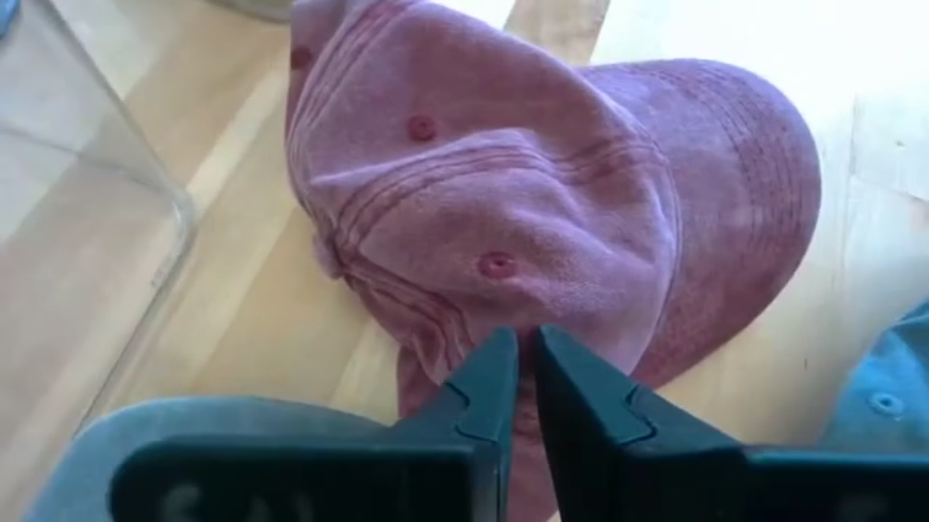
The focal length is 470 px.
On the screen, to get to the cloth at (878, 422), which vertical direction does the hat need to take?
Down.
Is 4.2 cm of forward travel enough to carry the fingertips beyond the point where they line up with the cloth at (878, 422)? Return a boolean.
True
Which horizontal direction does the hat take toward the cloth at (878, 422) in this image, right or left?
Right.
